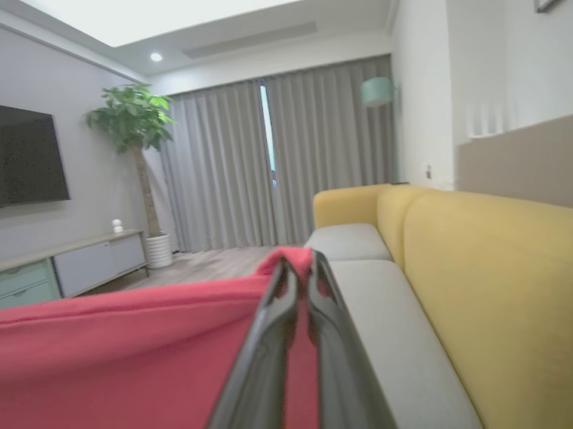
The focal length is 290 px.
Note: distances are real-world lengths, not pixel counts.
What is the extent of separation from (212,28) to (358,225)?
2.441 metres

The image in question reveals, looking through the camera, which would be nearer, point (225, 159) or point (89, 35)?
point (89, 35)

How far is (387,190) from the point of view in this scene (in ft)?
7.277

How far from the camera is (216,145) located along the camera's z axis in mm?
3844

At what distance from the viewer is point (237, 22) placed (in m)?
3.003

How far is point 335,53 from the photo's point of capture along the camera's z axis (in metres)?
3.340

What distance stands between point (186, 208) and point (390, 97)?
9.255 feet

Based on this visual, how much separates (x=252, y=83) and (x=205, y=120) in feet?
2.414

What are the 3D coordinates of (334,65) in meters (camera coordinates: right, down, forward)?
(0.544, -1.672, 3.412)

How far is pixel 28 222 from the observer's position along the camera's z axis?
2.275 meters

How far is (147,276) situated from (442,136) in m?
2.907

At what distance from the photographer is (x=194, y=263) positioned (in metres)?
3.406

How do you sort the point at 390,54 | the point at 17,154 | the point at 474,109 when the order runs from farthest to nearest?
the point at 390,54
the point at 17,154
the point at 474,109

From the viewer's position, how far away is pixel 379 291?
1.040 m

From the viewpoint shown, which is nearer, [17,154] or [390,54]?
[17,154]

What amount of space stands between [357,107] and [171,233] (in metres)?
2.783

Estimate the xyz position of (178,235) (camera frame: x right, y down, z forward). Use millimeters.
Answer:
(-1476, 296, 4094)

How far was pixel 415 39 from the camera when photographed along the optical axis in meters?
2.147

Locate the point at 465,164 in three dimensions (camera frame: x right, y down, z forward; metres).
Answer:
(0.850, -0.237, 1.368)

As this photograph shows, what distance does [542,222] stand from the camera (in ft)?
1.591

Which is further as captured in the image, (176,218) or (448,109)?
(176,218)

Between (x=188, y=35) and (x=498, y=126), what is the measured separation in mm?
3015

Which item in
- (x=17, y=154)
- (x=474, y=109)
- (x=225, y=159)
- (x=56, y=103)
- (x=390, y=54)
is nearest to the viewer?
(x=474, y=109)
